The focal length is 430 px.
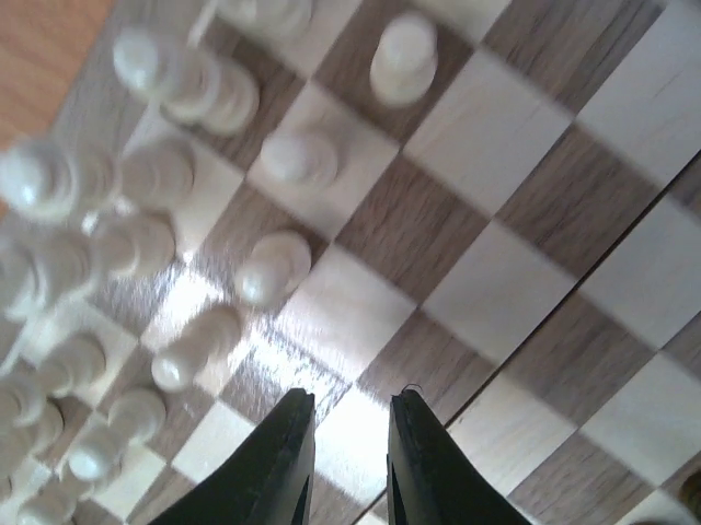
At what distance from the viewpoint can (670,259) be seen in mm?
109

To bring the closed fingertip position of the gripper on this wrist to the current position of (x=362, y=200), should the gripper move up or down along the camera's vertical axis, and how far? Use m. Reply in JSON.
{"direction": "up", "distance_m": 0.050}

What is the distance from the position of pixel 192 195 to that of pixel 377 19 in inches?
2.65

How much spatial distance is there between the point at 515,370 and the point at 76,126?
5.55 inches

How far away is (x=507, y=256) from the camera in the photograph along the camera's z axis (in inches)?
4.44

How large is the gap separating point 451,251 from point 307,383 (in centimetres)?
5.7

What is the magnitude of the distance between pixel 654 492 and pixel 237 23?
17.4 centimetres

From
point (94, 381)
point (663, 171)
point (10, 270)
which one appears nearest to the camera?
point (10, 270)

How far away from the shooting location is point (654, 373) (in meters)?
0.115

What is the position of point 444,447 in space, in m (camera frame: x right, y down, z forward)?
(0.014, 0.029, 0.066)

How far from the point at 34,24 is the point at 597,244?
0.608 ft

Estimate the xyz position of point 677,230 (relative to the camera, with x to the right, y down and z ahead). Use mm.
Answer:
(82, -8, 107)

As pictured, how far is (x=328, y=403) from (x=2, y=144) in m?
0.144

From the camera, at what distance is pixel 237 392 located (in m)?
0.131

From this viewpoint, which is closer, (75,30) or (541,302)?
(541,302)

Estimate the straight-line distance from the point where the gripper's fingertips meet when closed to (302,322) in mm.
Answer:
36

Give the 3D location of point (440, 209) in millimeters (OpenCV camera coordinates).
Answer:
(24, -14, 113)

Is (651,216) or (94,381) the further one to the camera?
(94,381)

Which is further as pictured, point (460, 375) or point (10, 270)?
point (460, 375)

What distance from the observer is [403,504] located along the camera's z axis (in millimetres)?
83

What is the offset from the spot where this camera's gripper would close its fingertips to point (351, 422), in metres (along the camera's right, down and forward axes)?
(-0.001, 0.014, 0.033)

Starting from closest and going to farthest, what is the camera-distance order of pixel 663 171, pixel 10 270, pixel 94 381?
pixel 10 270 < pixel 663 171 < pixel 94 381

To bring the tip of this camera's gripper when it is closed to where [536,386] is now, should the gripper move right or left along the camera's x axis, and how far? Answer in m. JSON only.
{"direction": "right", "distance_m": 0.051}

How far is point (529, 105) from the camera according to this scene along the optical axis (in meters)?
0.105

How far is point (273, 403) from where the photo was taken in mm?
130

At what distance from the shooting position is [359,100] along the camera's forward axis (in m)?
0.110

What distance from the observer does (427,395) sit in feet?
0.404
